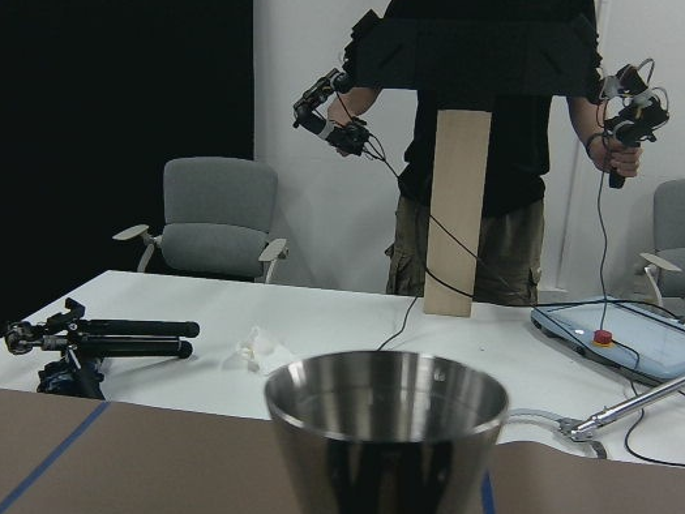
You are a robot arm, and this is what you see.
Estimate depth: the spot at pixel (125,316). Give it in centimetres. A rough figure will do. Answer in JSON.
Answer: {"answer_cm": 114}
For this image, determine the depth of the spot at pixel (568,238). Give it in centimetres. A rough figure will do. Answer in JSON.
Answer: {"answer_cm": 244}
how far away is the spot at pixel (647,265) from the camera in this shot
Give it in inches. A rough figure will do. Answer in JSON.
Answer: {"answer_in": 84}
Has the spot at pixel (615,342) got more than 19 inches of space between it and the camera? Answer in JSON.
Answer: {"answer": true}
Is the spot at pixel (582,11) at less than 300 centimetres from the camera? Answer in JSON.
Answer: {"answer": true}
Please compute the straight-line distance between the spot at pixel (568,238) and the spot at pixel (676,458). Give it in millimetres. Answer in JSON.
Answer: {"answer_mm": 1761}
